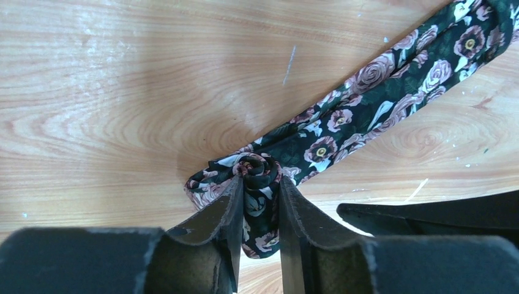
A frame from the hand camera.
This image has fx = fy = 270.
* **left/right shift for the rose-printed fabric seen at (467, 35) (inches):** right by 5.6
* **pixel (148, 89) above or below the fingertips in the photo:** above
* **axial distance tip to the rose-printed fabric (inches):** 3.8
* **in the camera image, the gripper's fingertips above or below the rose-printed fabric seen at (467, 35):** below
